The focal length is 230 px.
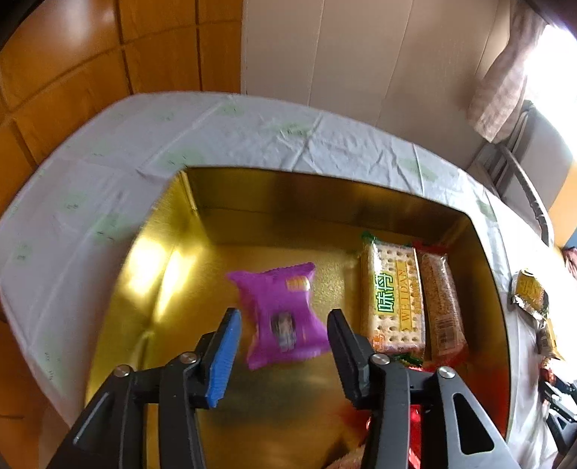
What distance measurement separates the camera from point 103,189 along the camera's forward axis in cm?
22.2

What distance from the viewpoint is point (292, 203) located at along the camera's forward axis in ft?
0.655

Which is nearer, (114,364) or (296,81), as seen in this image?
(114,364)

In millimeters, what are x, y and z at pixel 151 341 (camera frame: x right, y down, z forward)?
(-102, 78, 135)

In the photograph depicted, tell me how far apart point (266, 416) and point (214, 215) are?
17.3cm

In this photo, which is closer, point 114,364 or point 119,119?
point 114,364

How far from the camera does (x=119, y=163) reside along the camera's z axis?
253 millimetres

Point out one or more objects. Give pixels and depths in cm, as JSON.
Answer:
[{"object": "cracker pack", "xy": [393, 295], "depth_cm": 15.5}, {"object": "brown bar pack", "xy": [444, 302], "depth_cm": 14.7}, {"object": "gold-lined box", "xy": [141, 276], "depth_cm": 13.6}, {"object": "purple snack packet", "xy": [280, 313], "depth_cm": 12.7}]

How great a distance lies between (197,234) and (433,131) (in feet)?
4.268

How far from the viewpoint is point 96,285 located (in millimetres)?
152

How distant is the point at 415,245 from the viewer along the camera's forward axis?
0.188 metres

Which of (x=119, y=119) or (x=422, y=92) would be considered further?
(x=422, y=92)

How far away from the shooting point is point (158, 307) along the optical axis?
15.2 centimetres

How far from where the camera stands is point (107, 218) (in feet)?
0.645

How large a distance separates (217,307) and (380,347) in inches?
4.74

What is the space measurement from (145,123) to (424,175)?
47.2 centimetres

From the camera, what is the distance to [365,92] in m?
0.987

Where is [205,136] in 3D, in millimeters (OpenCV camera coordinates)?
(-117, -142, 291)
